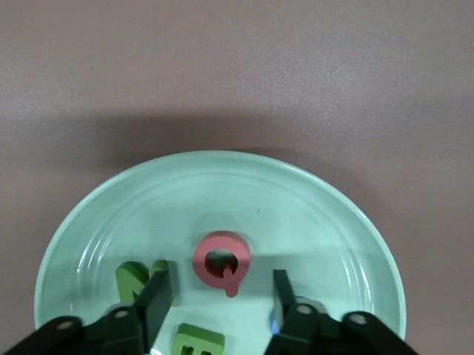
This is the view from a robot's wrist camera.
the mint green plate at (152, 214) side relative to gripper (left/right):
Left
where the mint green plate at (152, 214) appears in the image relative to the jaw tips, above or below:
Above
